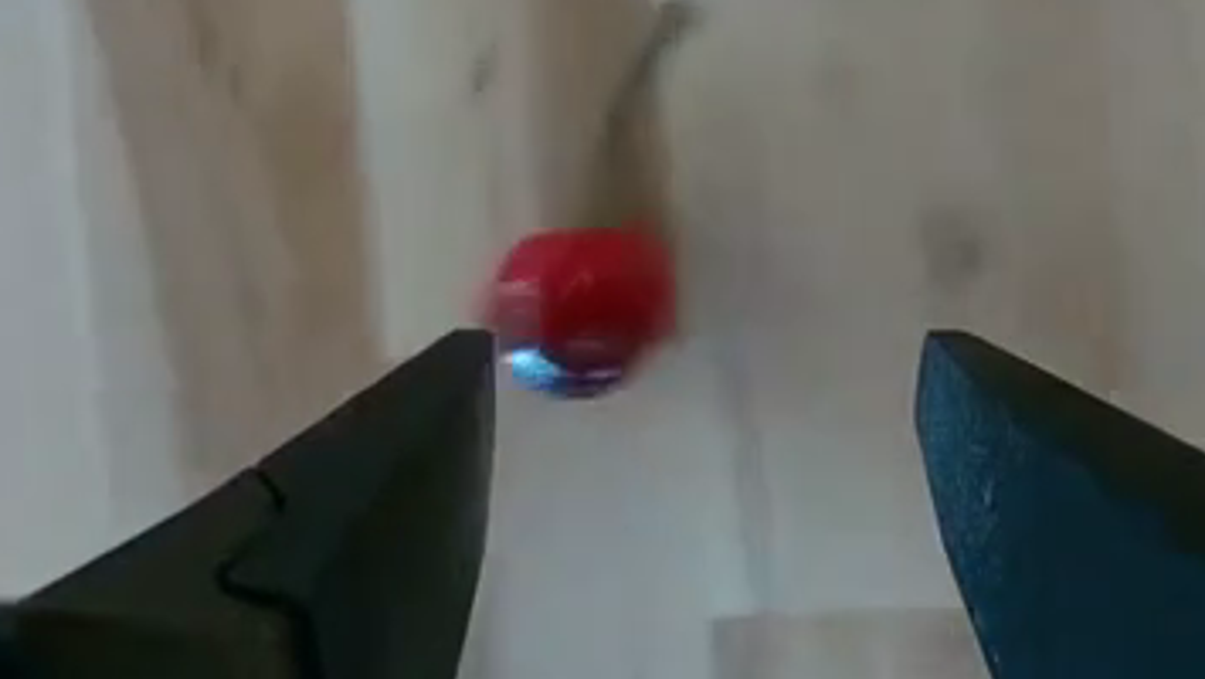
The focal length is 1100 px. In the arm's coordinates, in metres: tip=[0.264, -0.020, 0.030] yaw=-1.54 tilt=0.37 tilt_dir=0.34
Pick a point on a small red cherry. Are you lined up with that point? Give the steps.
Small red cherry: at (578, 297)
Spot straight below the gripper: (742, 333)
Error right in the image ~ -0.022 m
Error up in the image ~ 0.006 m
Image right, in the arm's axes = (cos(yaw), sin(yaw)) = (cos(-1.54), sin(-1.54)) = (0.031, -1.000)
Image up, in the arm's axes = (-sin(yaw), cos(yaw)) = (1.000, 0.031)
Move = error right * image right + error up * image up = -0.022 * (0.031, -1.000) + 0.006 * (1.000, 0.031) = (0.005, 0.022) m
New position = tip + move = (0.264, -0.020) + (0.005, 0.022) = (0.269, 0.002) m
Length of the move = sqrt(0.005**2 + 0.022**2) = 0.023 m
Lined up (within 0.02 m)? 0.023 >= 0.02, so no
